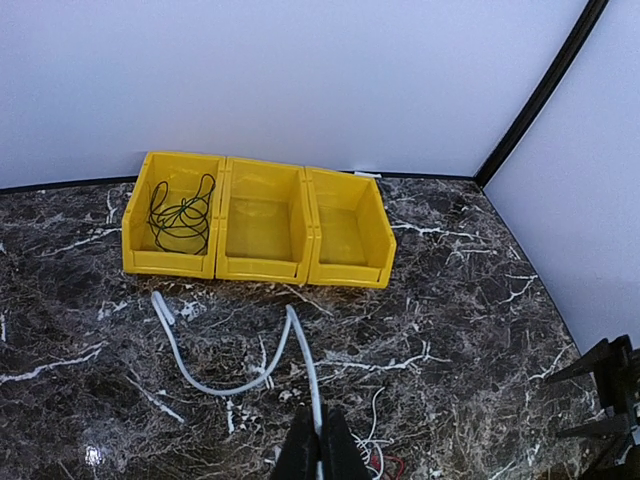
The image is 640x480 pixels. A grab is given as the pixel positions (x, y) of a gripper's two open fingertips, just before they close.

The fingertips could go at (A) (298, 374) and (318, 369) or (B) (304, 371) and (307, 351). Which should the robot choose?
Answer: A

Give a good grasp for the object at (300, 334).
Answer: [[293, 356], [315, 353]]

